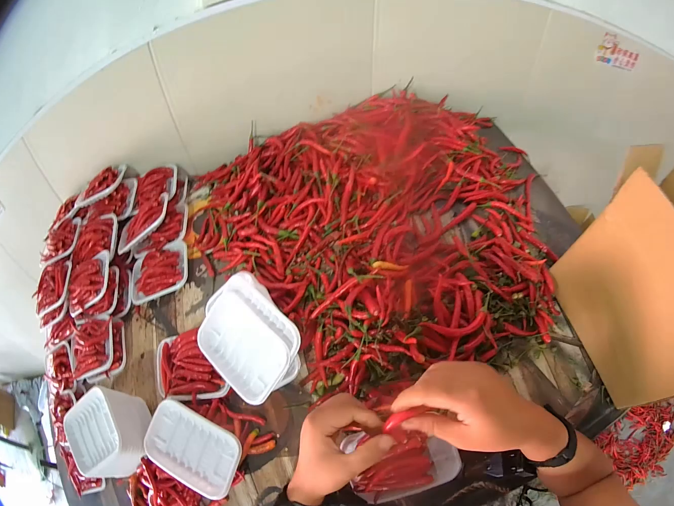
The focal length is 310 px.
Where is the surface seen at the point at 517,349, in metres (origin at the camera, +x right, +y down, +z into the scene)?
(0.245, 0.136, 0.366)

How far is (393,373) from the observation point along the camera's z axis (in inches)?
13.96

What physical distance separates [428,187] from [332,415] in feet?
1.284

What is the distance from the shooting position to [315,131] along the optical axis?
58.2 cm

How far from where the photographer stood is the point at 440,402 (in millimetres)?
215

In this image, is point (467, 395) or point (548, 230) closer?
point (467, 395)

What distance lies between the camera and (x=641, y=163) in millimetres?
223

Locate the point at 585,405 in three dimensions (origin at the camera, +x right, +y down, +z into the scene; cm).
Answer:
(34.6, 22.7, 30.4)

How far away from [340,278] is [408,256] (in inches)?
4.22

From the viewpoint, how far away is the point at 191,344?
389mm

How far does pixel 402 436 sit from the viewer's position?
0.294 meters

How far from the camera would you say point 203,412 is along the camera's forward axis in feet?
1.180

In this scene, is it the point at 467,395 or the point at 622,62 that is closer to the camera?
the point at 467,395

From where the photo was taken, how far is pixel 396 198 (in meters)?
0.498

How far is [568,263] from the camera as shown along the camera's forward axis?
344mm

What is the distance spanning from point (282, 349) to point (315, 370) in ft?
0.193

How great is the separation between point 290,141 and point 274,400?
0.442m

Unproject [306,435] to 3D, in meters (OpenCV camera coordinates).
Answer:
(-0.039, 0.173, 0.264)

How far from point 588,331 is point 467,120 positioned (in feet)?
1.664

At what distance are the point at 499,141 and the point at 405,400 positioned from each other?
59.3 cm
